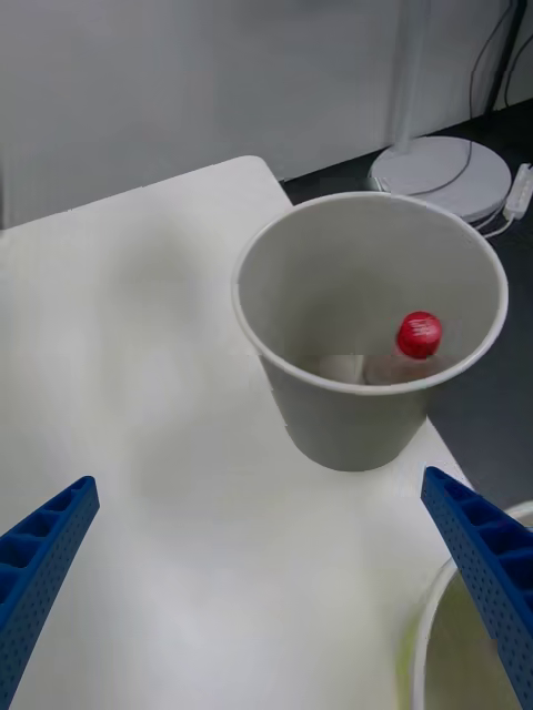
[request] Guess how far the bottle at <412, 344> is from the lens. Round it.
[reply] It's roughly 13 inches from the lens.
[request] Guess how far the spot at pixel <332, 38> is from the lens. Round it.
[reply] It's roughly 62 inches from the lens.
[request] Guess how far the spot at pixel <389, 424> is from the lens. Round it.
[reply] It's roughly 14 inches from the lens.
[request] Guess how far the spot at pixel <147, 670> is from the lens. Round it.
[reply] It's roughly 16 inches from the lens.
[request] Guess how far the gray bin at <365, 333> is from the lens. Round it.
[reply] It's roughly 21 inches from the lens.
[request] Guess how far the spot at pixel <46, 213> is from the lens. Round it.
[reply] It's roughly 65 inches from the lens.
